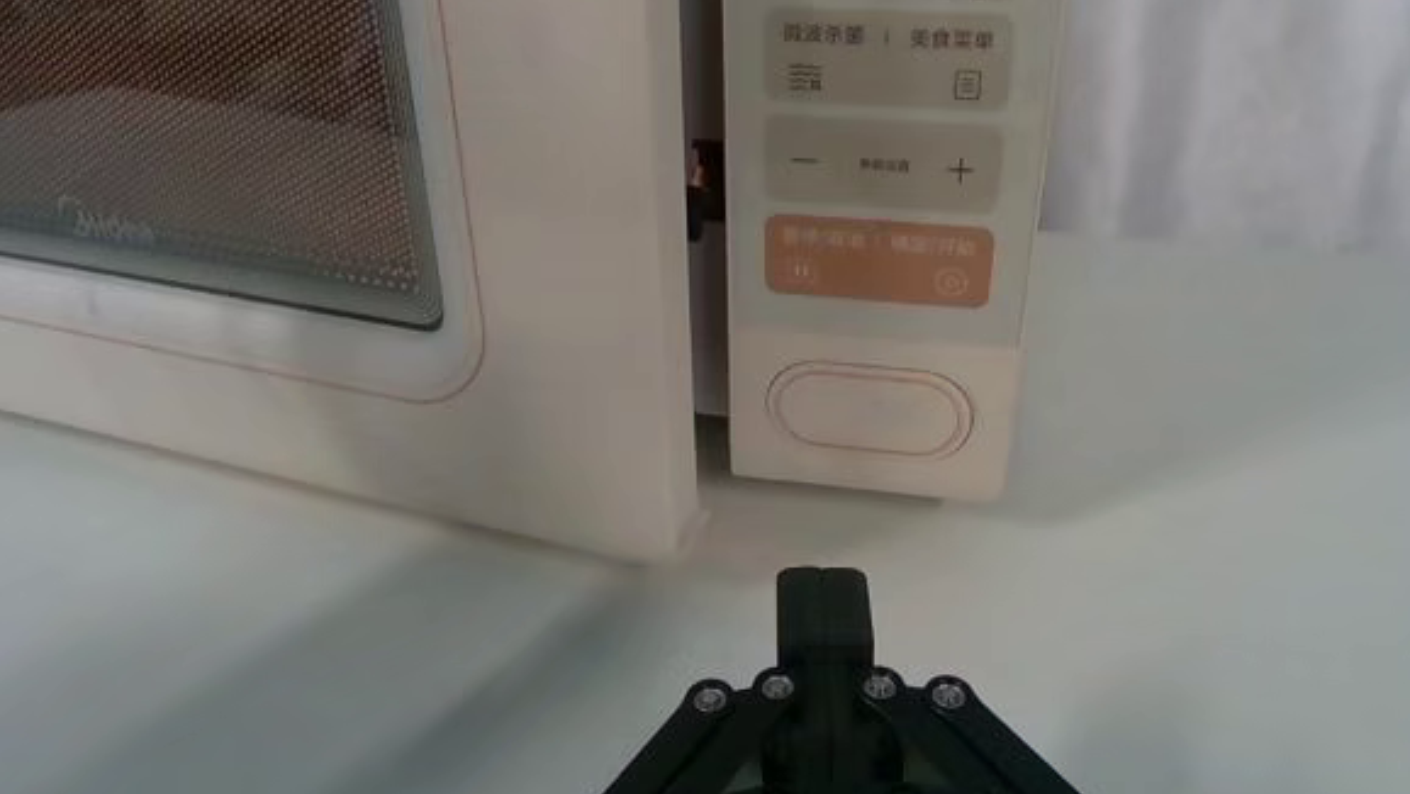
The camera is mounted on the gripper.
The distance from the camera to the orange key is 24.8 cm.
From the camera's viewpoint, the closer of the control panel and the button is the control panel.
From one end to the other, the button is roughly 5.7 cm.
